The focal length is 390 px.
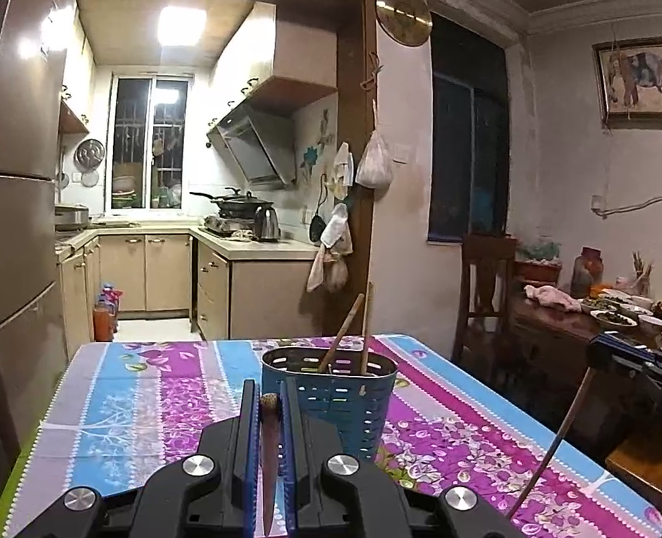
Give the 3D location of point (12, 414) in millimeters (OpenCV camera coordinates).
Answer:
(-748, 346, 640)

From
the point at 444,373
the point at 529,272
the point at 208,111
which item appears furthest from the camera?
the point at 208,111

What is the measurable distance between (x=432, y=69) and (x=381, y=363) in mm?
1974

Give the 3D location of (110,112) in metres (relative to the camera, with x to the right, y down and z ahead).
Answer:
(-1.977, -1.496, 2.945)

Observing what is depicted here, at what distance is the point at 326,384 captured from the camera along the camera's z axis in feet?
1.288

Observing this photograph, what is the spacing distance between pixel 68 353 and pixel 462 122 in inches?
95.93

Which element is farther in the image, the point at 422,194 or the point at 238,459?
the point at 422,194

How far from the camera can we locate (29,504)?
0.838 ft

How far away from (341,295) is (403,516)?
1.862m

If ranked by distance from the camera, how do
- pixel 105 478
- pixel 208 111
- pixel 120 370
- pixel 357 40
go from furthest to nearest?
pixel 208 111
pixel 357 40
pixel 120 370
pixel 105 478

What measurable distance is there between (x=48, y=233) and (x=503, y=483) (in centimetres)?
132.9

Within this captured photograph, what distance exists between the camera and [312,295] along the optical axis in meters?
2.019

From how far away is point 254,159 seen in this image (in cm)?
268.2

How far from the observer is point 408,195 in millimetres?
1844

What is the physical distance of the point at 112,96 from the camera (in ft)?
9.582

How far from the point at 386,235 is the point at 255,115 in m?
1.221

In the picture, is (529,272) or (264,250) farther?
(529,272)

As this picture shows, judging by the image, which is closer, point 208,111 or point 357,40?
point 357,40

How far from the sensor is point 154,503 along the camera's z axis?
2.30 inches

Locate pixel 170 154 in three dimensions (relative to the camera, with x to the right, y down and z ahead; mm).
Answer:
(-1499, -1122, 3355)

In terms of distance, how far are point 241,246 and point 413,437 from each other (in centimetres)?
159.4

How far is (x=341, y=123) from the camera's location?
6.147ft

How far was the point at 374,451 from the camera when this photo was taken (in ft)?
1.413
